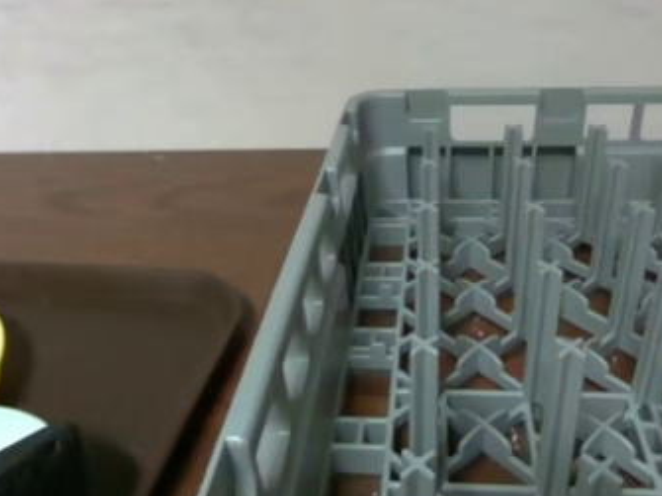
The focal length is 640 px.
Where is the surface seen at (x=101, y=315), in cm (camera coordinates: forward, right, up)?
(41.9, -14.2, -4.2)

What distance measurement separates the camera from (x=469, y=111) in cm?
47.1

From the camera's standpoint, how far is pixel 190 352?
378 millimetres

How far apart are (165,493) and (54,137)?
458mm

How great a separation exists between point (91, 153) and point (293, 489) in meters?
0.503

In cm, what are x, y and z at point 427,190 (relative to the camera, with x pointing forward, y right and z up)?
(45.5, 7.0, 4.1)

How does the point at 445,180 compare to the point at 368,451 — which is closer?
the point at 368,451

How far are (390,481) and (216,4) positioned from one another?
440 mm

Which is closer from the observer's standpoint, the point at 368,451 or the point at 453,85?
the point at 368,451

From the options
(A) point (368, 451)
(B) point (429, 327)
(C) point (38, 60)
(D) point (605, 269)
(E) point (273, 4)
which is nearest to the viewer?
(A) point (368, 451)

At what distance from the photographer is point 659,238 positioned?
41.4 cm

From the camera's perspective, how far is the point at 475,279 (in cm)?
41.0

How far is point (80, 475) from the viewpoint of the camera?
3.84 inches

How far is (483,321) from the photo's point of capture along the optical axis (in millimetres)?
370

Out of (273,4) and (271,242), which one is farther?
(273,4)

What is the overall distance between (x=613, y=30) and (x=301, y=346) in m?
0.428

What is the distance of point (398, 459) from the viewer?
0.282 m

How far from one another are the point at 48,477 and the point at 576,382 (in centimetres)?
18.7

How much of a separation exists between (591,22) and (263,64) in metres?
0.289

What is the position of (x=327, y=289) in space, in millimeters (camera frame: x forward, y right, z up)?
(314, -1, -20)

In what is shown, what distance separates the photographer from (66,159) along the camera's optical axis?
25.37 inches

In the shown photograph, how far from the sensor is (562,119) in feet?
1.443

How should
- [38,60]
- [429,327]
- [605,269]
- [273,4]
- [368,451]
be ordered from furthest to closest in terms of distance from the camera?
[38,60] > [273,4] > [605,269] > [429,327] > [368,451]
